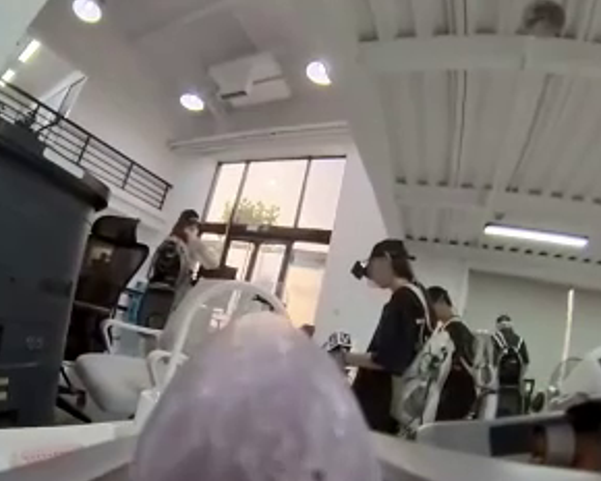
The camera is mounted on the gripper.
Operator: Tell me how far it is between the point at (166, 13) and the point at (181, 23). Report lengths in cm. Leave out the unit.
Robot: 30.8
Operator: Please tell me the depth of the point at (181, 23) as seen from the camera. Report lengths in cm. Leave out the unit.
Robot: 466.5
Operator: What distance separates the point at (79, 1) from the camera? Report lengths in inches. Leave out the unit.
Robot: 145.8
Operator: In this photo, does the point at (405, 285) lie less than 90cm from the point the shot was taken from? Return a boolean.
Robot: false
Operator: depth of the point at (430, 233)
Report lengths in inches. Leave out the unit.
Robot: 181.9
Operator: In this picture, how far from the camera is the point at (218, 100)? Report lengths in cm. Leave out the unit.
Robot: 632.9
